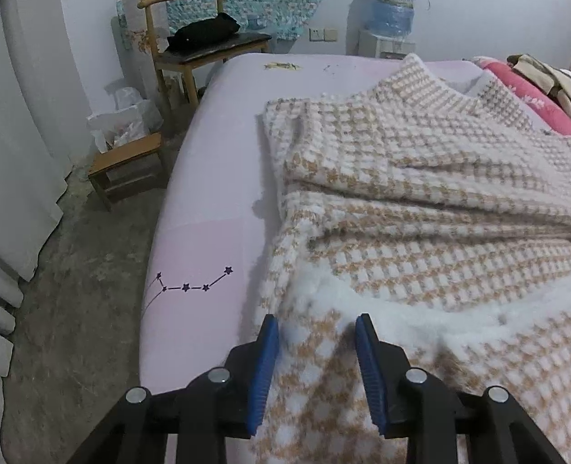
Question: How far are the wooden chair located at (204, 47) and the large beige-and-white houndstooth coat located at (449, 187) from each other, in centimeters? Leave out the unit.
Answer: 98.7

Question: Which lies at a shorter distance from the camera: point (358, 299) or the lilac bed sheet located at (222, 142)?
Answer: point (358, 299)

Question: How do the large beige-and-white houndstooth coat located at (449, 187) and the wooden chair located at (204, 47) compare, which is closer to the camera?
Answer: large beige-and-white houndstooth coat

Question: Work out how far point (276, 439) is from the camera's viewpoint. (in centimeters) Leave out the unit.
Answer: 8.8

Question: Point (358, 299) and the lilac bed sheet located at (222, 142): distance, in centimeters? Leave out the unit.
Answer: 19.3

